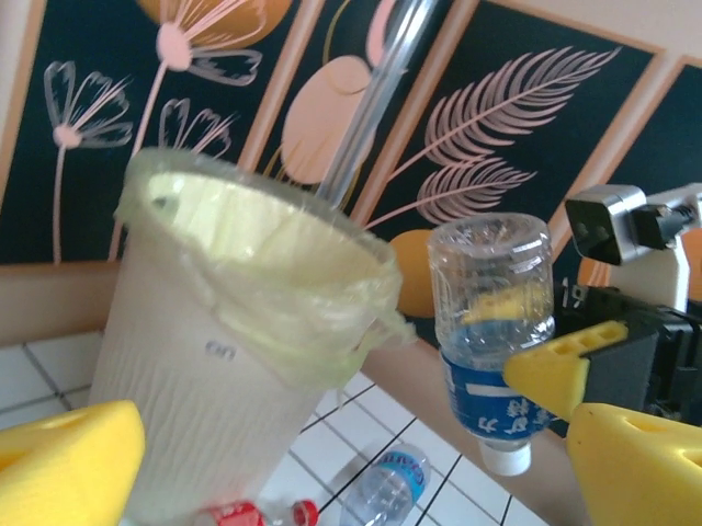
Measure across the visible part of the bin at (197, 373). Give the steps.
Physical size: about 36.4 cm
Edges: (235, 500), (278, 182)
Apparent size = sqrt((278 - 235)^2 + (500 - 182)^2) = 321 px
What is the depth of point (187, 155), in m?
0.484
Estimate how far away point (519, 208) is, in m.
0.772
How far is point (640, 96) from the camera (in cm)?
67.3
